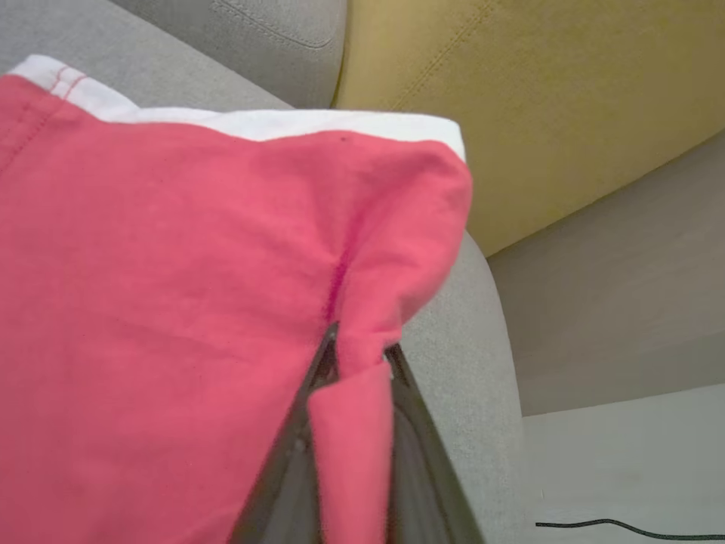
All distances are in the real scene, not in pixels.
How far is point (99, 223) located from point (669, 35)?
0.414 meters

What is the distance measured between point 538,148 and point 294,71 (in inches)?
10.05

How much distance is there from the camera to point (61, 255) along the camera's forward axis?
151 mm

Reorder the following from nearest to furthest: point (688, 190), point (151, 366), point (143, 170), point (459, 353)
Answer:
point (151, 366)
point (143, 170)
point (459, 353)
point (688, 190)

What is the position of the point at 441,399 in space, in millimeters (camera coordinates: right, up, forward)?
(48, -77, 222)

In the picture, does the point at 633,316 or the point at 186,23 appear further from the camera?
the point at 633,316

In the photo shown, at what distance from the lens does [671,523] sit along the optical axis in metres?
0.504

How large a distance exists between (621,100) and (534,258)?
0.226 meters

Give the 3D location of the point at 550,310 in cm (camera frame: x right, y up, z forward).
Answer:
(24.6, -5.1, 49.0)

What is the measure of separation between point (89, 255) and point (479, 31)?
321mm

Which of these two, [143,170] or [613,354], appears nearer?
[143,170]

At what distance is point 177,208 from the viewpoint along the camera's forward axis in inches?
6.77

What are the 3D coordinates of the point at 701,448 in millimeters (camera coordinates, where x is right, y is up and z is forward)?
(486, -252, 509)

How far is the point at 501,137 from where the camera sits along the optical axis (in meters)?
0.376

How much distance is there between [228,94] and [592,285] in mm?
442

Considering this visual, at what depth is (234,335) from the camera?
0.156m

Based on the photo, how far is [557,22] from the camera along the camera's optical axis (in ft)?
0.970

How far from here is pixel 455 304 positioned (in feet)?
0.937

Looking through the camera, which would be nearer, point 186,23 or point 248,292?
point 248,292

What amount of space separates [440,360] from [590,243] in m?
0.340

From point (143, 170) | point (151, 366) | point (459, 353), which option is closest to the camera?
point (151, 366)

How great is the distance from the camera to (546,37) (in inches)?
12.01

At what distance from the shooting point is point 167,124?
189 millimetres
